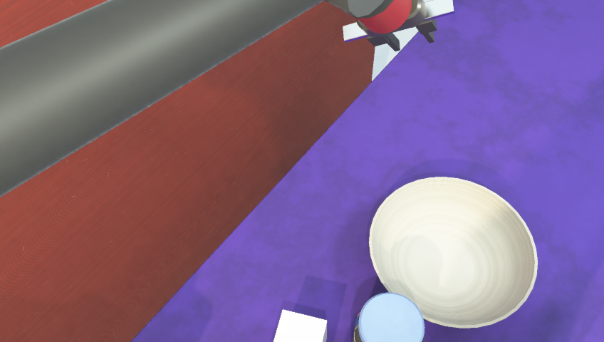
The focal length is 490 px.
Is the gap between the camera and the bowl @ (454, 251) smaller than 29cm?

No

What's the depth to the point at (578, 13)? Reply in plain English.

The point at (578, 13) sits about 83.3cm away.

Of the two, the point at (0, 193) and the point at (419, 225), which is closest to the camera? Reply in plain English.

Looks like the point at (0, 193).

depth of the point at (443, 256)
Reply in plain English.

59.6cm, roughly.

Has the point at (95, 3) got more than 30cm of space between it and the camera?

Yes

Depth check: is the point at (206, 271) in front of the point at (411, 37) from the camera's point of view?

Yes

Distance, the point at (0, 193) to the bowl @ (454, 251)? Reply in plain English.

I get 50.4cm.

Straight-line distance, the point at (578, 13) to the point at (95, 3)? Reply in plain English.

Around 76.4cm, point to point.

